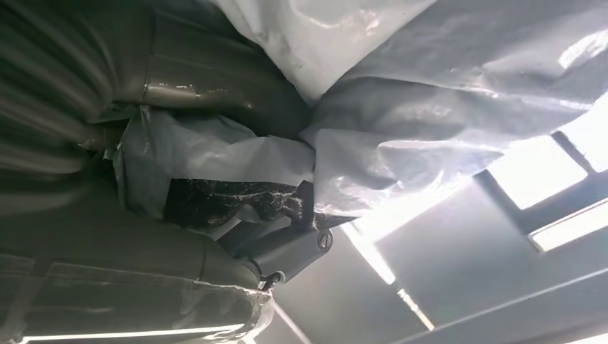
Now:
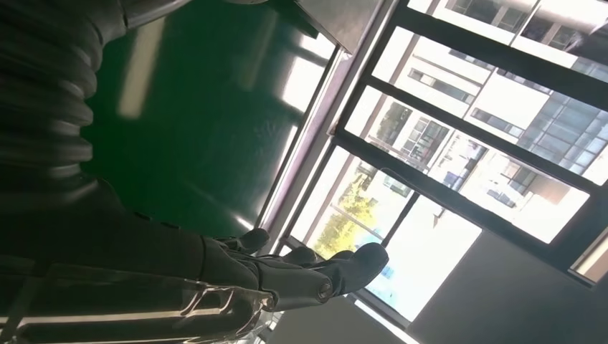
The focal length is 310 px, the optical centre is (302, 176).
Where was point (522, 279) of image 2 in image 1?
[484, 232]
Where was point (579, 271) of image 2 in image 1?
[536, 239]
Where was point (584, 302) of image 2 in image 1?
[527, 263]
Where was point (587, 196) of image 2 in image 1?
[580, 177]
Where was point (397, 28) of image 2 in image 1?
out of view
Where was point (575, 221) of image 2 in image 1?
[556, 197]
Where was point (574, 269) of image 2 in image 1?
[533, 236]
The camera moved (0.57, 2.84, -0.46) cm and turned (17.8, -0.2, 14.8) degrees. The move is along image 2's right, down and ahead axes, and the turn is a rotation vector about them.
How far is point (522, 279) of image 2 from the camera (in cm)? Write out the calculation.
Match in image 1: (484, 232)
Lens distortion: small
Without the rotation = (484, 232) rotated by (-17.8, 0.2, -14.8) degrees = (523, 284)
Shift in y = 284 − 279 = 5 px, too small to triangulate
Depth ≈ 211.8 cm
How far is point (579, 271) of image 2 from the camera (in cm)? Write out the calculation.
Match in image 1: (536, 239)
Lens distortion: small
Without the rotation = (536, 239) rotated by (-17.8, 0.2, -14.8) degrees = (580, 277)
Shift in y = 277 − 271 = 6 px, too small to triangulate
Depth ≈ 199.2 cm
